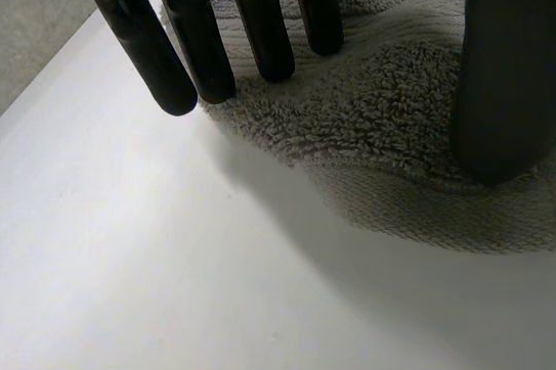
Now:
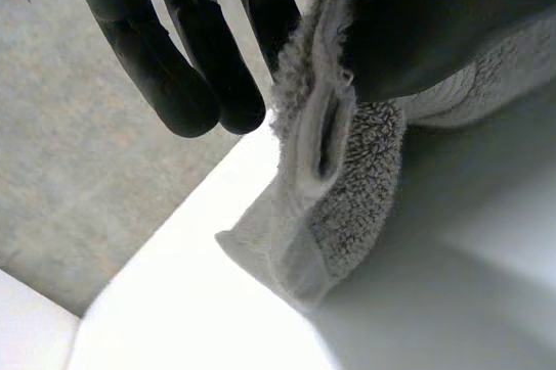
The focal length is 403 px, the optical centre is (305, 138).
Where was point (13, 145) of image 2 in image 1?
out of view
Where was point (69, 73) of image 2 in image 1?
out of view
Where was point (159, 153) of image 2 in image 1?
[8, 5]
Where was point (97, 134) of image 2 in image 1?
out of view
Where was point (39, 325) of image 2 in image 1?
out of view
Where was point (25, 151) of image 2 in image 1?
out of view
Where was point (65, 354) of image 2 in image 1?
out of view
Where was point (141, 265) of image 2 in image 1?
[4, 126]
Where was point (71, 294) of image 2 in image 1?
out of view
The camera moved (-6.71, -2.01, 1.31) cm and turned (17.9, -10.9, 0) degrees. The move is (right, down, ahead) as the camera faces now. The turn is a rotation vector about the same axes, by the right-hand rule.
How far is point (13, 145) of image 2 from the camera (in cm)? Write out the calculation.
Same point in image 1: out of view, so can't triangulate
Estimated depth ~ 58.8 cm
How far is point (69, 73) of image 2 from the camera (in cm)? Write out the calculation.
Same point in image 1: out of view, so can't triangulate
Estimated depth ~ 60.6 cm
